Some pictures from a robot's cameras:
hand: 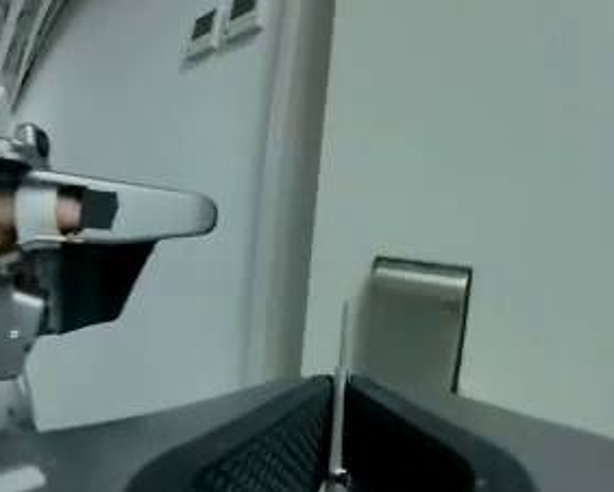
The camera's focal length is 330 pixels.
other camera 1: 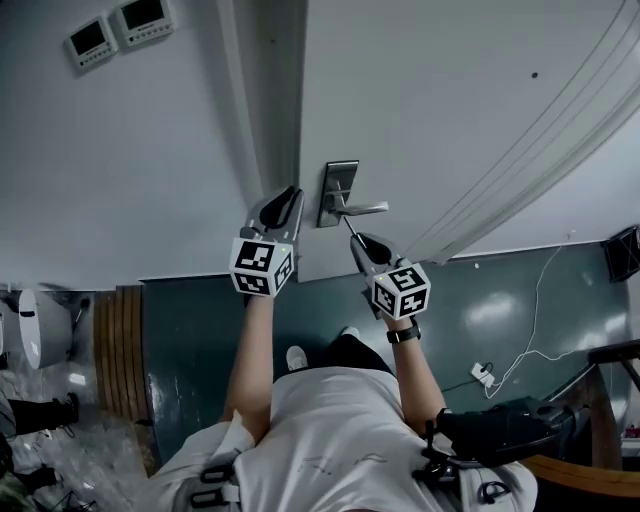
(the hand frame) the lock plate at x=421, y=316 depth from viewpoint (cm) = 21
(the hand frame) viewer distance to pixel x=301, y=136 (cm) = 35
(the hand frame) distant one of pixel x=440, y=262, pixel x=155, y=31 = pixel x=155, y=31
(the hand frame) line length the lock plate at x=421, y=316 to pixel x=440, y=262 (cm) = 4
